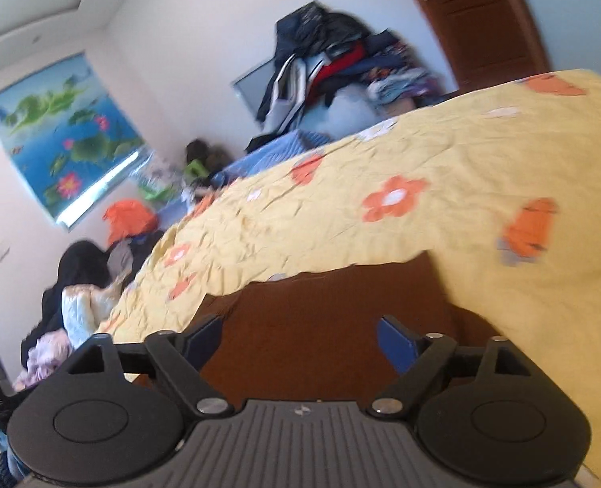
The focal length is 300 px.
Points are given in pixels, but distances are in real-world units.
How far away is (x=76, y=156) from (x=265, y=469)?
2838mm

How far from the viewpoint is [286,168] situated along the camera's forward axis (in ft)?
2.614

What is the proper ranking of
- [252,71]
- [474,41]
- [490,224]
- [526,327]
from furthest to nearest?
[252,71]
[474,41]
[490,224]
[526,327]

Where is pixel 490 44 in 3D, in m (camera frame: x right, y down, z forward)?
(1.485, -1.580, 1.588)

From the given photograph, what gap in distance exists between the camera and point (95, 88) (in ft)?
7.045

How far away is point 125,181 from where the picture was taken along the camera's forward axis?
2369mm

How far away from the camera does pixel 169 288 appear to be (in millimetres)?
610

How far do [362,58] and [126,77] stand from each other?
2.485m

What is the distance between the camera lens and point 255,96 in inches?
99.80

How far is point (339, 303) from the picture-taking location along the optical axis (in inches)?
11.88

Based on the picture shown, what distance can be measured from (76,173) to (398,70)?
2.650 m

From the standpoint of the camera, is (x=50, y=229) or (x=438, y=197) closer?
(x=438, y=197)

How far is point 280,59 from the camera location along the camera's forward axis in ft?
6.094

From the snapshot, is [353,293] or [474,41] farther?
[474,41]

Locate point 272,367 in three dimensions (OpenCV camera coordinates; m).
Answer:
(-0.029, 0.124, 0.282)

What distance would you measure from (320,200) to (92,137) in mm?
2660

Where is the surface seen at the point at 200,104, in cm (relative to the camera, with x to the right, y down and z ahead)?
(-104.1, -146.0, 275.2)

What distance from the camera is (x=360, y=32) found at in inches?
62.33

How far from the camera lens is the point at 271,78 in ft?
6.998

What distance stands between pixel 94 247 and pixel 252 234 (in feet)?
2.940

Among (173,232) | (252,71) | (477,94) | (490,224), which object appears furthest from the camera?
(252,71)

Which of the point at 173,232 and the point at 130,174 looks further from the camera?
the point at 130,174

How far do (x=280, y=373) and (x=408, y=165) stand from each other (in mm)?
359
